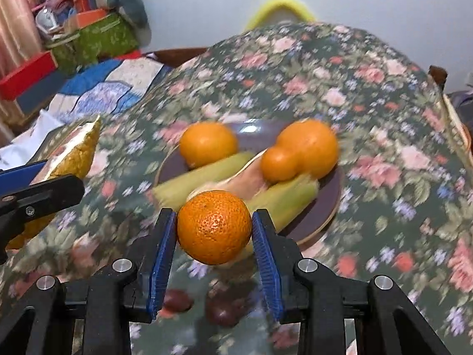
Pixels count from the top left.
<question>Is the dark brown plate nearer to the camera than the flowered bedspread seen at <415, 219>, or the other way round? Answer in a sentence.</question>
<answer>It's the flowered bedspread.</answer>
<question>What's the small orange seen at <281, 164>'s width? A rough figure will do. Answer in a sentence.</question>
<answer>I'd say 4 cm.</answer>
